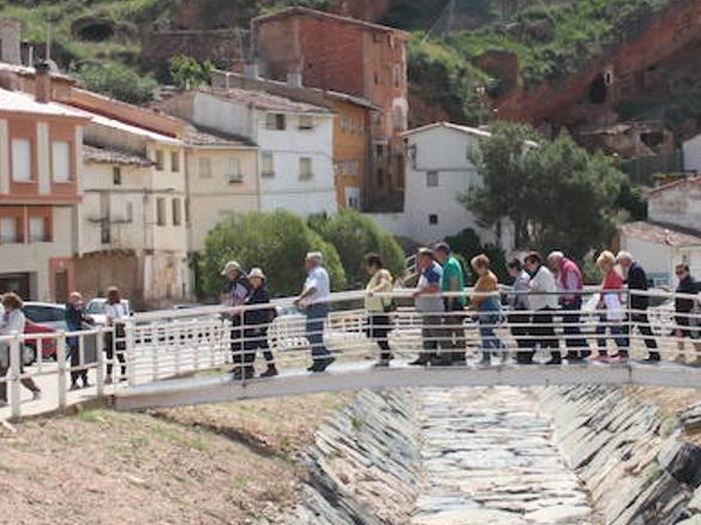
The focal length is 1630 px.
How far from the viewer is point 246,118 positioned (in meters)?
73.0

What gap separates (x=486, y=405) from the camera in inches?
1725

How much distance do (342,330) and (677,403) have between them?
20.6 ft

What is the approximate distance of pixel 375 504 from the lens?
82.1ft

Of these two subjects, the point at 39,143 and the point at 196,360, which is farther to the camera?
the point at 39,143

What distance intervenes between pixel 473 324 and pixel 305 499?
4387 mm

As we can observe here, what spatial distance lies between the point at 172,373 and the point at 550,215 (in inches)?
2145

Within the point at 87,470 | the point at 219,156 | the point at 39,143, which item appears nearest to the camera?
the point at 87,470

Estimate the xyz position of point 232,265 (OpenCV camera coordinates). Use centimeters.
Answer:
(-179, 4, 2507)

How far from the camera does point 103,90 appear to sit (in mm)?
80481

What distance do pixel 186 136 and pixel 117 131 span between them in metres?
6.42

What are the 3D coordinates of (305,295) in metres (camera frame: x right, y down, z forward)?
(-0.66, 0.48, 24.16)

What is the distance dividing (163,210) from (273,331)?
40962mm

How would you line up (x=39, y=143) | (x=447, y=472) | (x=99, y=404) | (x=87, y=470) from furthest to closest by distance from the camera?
(x=39, y=143)
(x=447, y=472)
(x=99, y=404)
(x=87, y=470)

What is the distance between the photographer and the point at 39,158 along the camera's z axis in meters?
54.4

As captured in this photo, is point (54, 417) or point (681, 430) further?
point (681, 430)

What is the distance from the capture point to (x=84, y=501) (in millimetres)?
16561

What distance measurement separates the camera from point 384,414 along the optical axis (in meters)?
36.1

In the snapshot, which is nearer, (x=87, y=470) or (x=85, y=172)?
(x=87, y=470)

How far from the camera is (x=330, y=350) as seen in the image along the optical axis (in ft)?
82.6

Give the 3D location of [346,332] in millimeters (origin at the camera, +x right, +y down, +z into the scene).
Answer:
(-57, 1043, 24463)

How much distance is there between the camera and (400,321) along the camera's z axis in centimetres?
2681

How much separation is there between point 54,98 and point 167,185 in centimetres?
608
